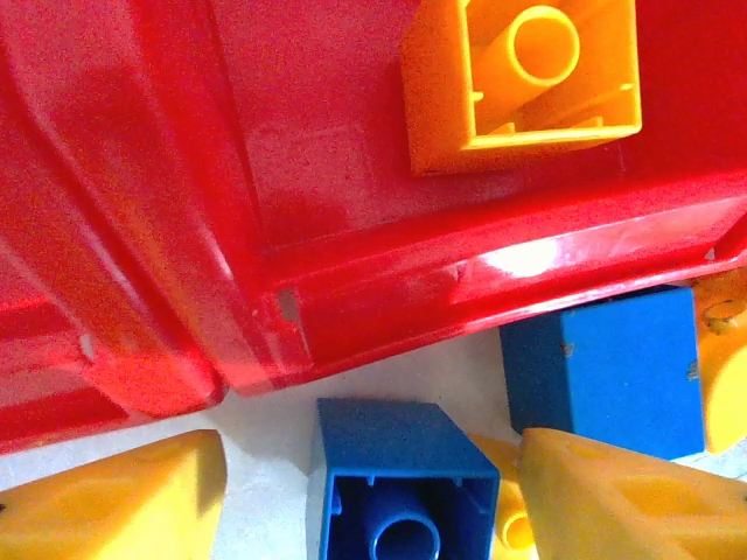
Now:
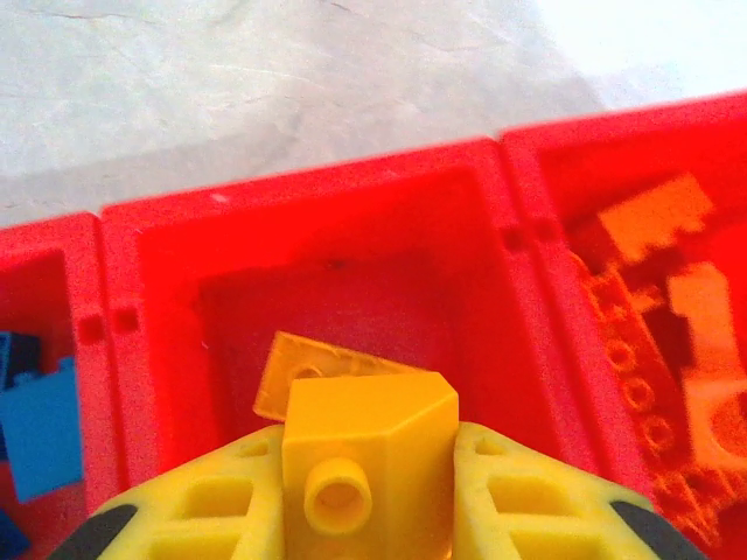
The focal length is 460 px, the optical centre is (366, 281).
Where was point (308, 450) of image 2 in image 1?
moved
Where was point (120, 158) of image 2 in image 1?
out of view
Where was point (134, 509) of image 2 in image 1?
on the gripper
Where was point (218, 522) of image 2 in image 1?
on the gripper
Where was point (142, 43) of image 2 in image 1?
out of view
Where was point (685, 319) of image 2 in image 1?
out of view
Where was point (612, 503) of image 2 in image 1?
on the gripper
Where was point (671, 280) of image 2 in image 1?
out of view
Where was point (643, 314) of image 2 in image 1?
out of view
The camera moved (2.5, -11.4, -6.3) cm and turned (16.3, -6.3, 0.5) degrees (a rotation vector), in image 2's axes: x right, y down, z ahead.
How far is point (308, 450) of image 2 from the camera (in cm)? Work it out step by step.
In image 1: it moved, so can't triangulate
Depth ≈ 6.8 cm
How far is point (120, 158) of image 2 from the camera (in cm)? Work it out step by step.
In image 1: out of view, so can't triangulate
Depth ≈ 21.8 cm
